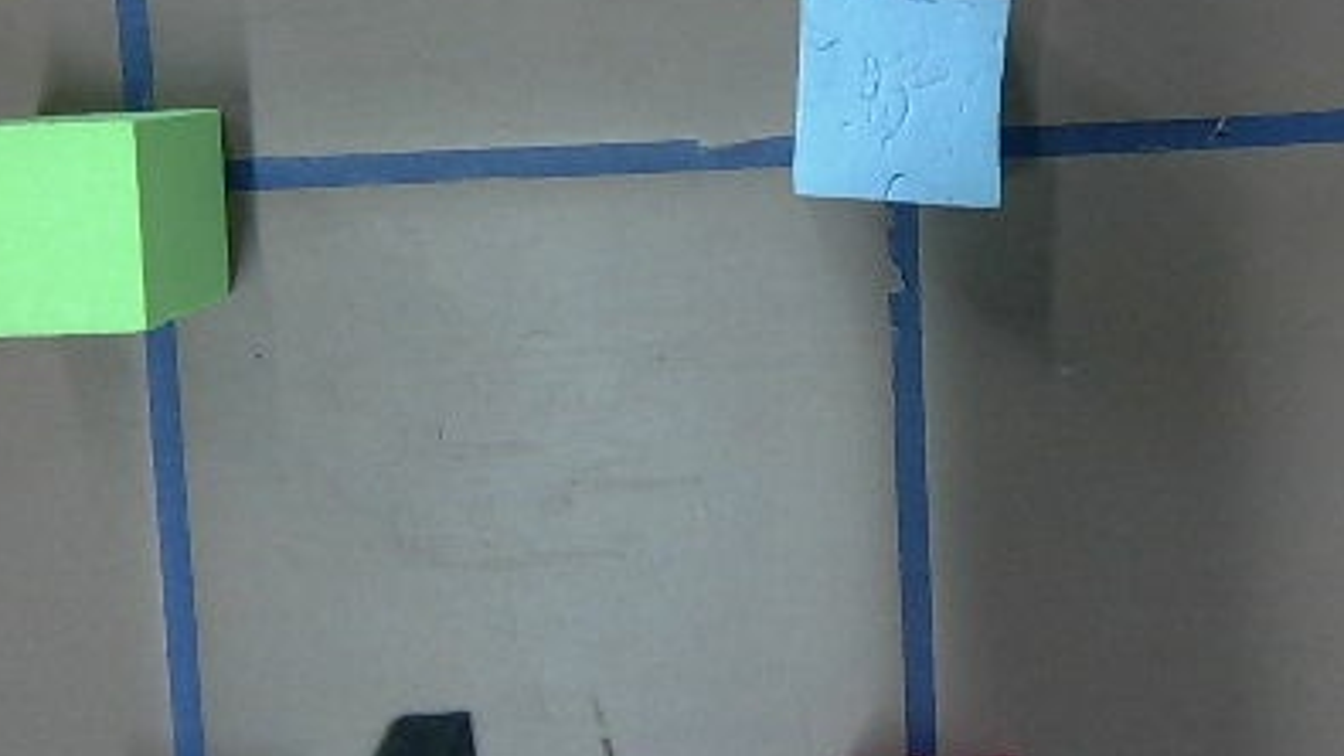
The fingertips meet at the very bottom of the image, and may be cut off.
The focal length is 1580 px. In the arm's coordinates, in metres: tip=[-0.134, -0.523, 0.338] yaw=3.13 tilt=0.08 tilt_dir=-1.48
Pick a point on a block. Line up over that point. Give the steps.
Block: pixel (79, 226)
Going straight down, the gripper lands at: (883, 317)
Error right in the image: about -0.231 m
Error up in the image: about 0.037 m
Image right, in the arm's axes = (cos(yaw), sin(yaw)) = (cos(3.13), sin(3.13)) = (-1.000, 0.012)
Image up, in the arm's axes = (-sin(yaw), cos(yaw)) = (-0.012, -1.000)
Move = error right * image right + error up * image up = -0.231 * (-1.000, 0.012) + 0.037 * (-0.012, -1.000) = (0.231, -0.040) m
New position = tip + move = (-0.134, -0.523) + (0.231, -0.040) = (0.097, -0.563) m
Length of the move = sqrt(0.231^2 + (-0.040)^2) = 0.234 m
Lined up to begin with (within 0.02 m)? 0.234 >= 0.02, so no
